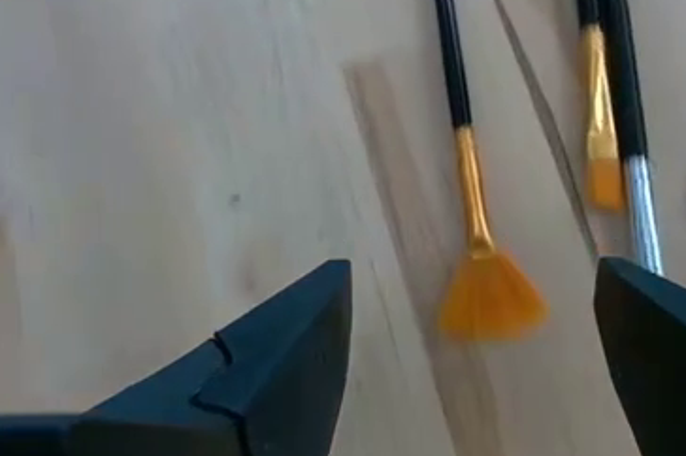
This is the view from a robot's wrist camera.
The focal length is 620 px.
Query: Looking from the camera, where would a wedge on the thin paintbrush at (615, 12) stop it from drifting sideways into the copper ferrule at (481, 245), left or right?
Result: Left.
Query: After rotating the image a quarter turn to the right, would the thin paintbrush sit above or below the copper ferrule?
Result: Below.
